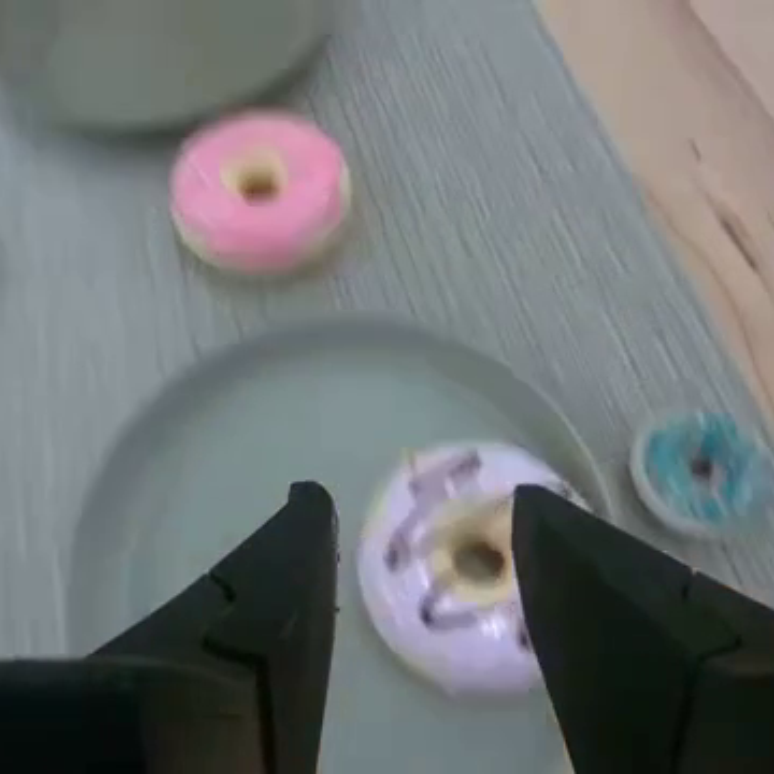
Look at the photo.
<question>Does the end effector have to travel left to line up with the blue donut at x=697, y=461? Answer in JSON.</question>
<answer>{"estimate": false}</answer>
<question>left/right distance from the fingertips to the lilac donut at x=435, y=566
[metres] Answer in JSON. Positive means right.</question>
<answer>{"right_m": 0.014}</answer>
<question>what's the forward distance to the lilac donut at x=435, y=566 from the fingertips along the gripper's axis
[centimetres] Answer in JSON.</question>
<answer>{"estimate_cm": 9.7}</answer>
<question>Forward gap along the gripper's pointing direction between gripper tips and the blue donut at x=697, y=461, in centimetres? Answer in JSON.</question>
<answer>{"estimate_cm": 13.6}</answer>
